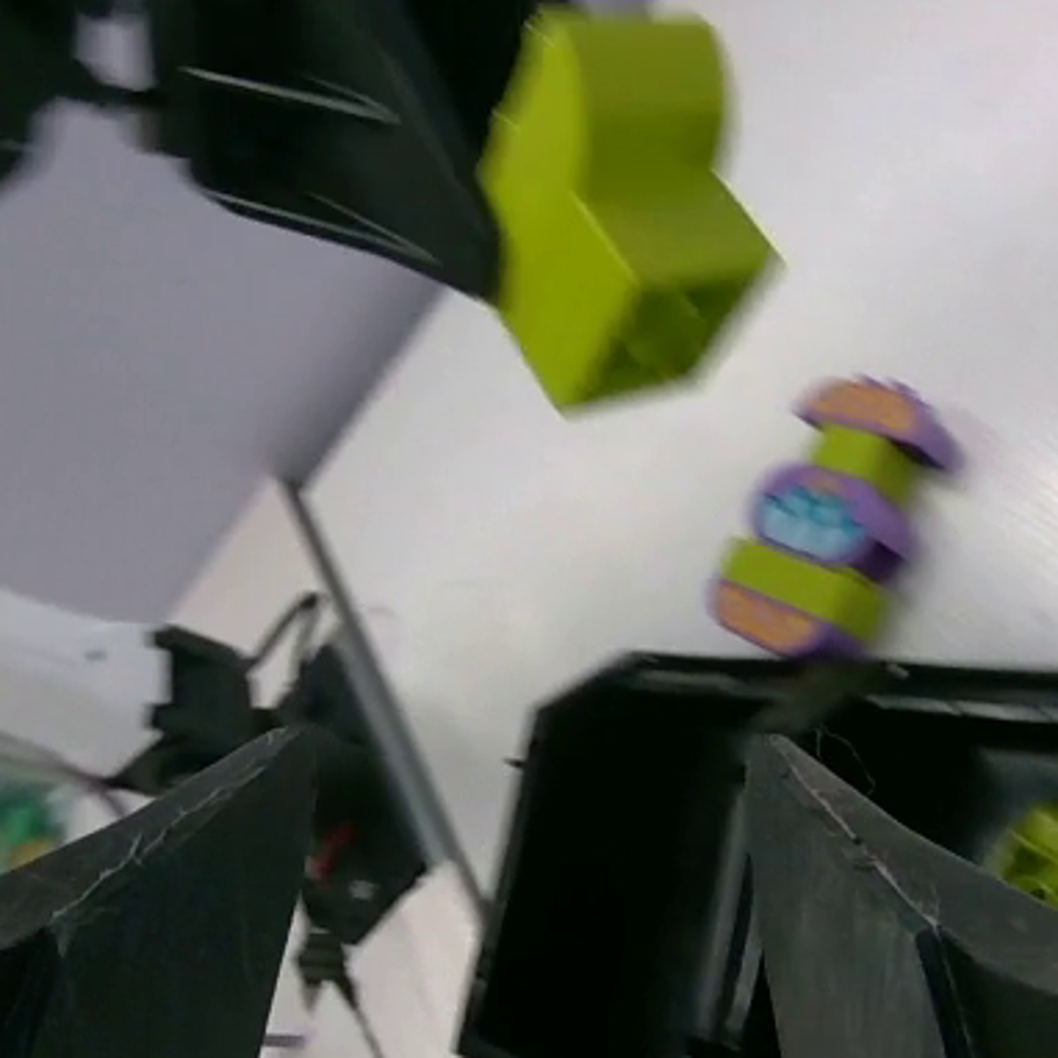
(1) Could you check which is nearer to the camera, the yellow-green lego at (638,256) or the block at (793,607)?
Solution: the yellow-green lego
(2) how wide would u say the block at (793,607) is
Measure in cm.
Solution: 4.0 cm
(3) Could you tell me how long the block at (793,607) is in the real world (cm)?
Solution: 6.7 cm
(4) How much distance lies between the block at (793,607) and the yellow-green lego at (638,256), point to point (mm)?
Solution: 287 mm
